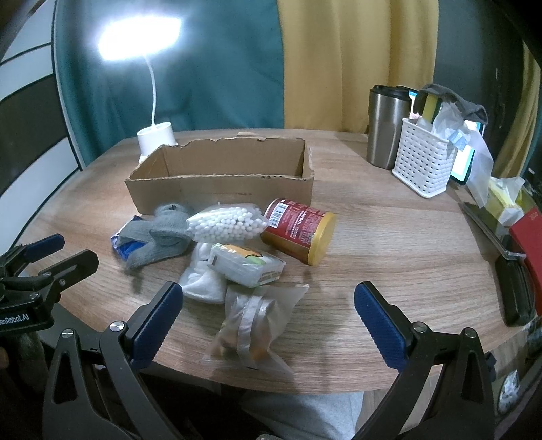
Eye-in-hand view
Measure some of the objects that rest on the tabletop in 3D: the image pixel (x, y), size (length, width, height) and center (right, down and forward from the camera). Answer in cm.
clear plastic bag: [255, 318]; [7.3, 7.0, 4.7]; [-1.2, 8.4, 14.6] cm
clear plastic bag: [248, 268]; [6.1, 3.2, 5.7]; [-2.0, 5.1, 17.5] cm

